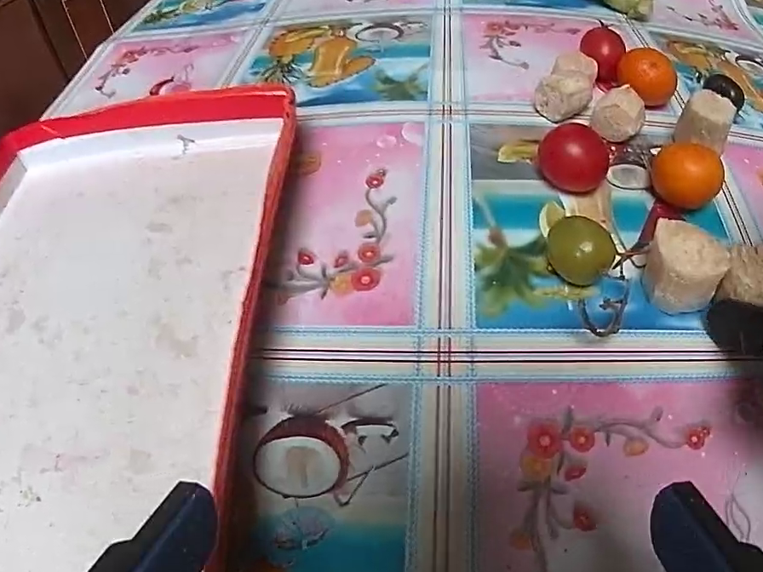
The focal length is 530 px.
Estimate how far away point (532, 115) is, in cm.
26.0
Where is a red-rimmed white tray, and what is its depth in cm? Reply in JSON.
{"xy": [64, 372], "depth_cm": 17.8}
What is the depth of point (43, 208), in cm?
23.0
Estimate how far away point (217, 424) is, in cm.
16.9
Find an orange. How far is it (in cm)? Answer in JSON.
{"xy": [688, 172], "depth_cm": 20.0}
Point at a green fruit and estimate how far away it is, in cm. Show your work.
Location: (579, 249)
Edges: (553, 224), (603, 274)
Apparent size = √((603 − 553)² + (274 − 224)²) = 71 px
Actual size ≈ 2.7 cm
Distance from the camera = focal length × actual size / apparent size = 530 × 2.7 / 71 = 20.2 cm
